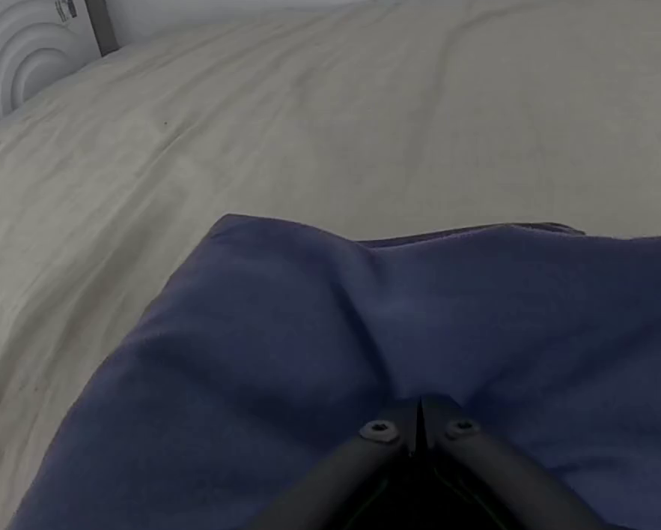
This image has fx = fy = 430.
The distance between the lens and pixel (x=261, y=334) is 14 cm.
The scene depth at pixel (x=358, y=239) is 20 cm.
Along the optical axis, pixel (x=69, y=37) is offset behind pixel (x=123, y=462) by 96 cm.
For pixel (x=599, y=317) versus pixel (x=394, y=187), the deeper object is pixel (x=394, y=187).
Pixel (x=358, y=239) and pixel (x=123, y=462) are 14 cm apart.
The distance from the camera to pixel (x=645, y=83) comes out to 26 cm.
Going straight from pixel (x=69, y=37) to pixel (x=261, y=334) covers 144 cm.
